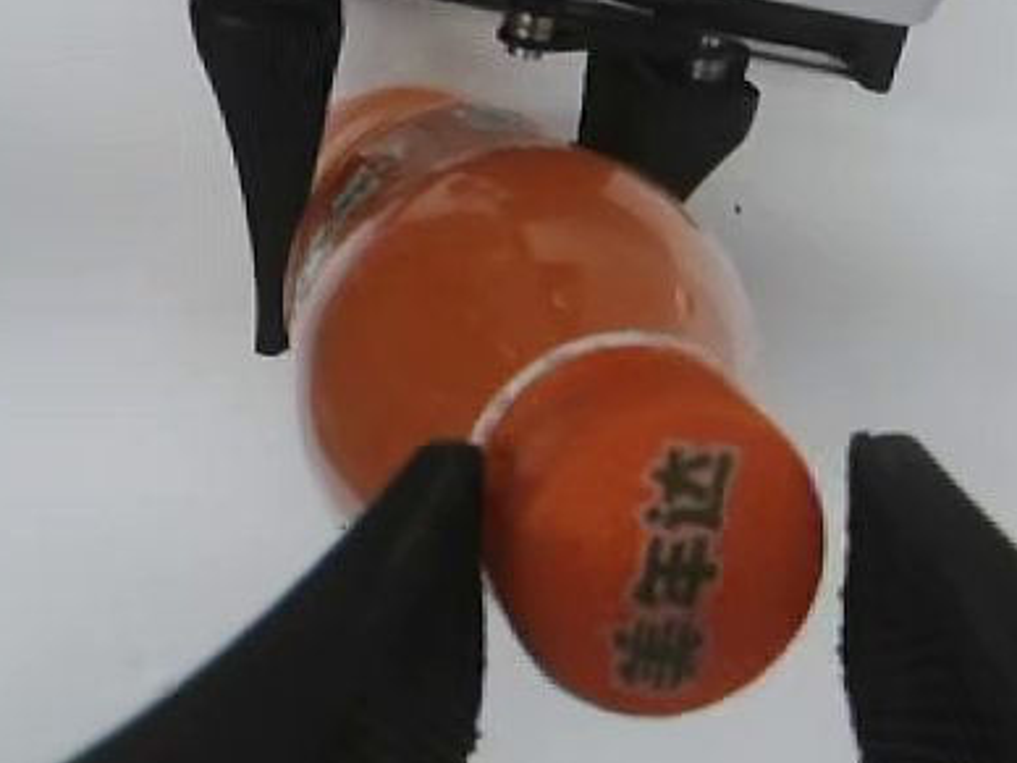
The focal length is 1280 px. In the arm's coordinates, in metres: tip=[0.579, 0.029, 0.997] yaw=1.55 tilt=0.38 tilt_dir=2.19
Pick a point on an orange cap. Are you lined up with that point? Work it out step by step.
Orange cap: at (669, 544)
Where the gripper would land: (675, 541)
Offset right in the image ~ -0.003 m
Offset up in the image ~ 0.004 m
Image right, in the arm's axes = (cos(yaw), sin(yaw)) = (cos(1.55), sin(1.55)) = (0.021, 1.000)
Image up, in the arm's axes = (-sin(yaw), cos(yaw)) = (-1.000, 0.021)
Move = offset right * image right + offset up * image up = -0.003 * (0.021, 1.000) + 0.004 * (-1.000, 0.021) = (-0.004, -0.003) m
New position = tip + move = (0.579, 0.029) + (-0.004, -0.003) = (0.575, 0.026) m
Distance to move = sqrt((-0.004)**2 + (-0.003)**2) = 0.005 m
Lined up (within 0.02 m)? 0.005 < 0.02, so yes
